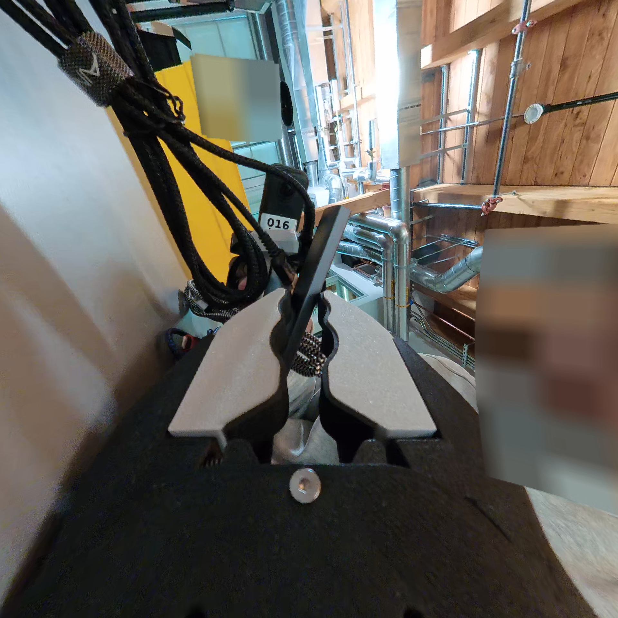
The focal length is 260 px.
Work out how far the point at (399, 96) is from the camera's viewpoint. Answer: 7.5 feet
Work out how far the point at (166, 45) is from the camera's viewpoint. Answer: 8.0 feet
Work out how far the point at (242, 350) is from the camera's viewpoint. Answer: 0.3 feet
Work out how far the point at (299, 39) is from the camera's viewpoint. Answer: 12.4 feet
